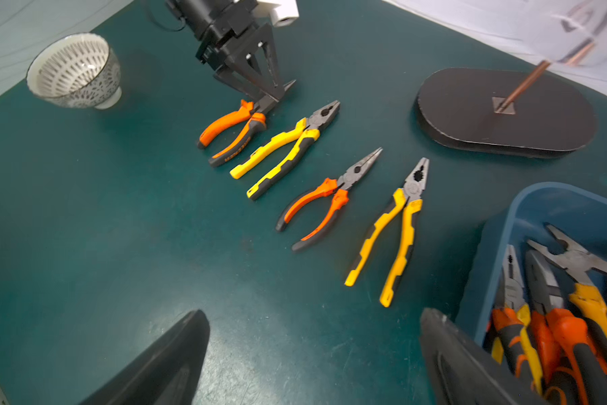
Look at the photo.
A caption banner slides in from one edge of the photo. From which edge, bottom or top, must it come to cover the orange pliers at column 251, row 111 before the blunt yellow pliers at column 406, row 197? Top
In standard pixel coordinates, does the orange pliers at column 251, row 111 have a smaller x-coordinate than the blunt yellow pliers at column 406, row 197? Yes
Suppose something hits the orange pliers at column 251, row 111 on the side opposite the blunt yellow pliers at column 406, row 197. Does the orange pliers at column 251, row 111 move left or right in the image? Right
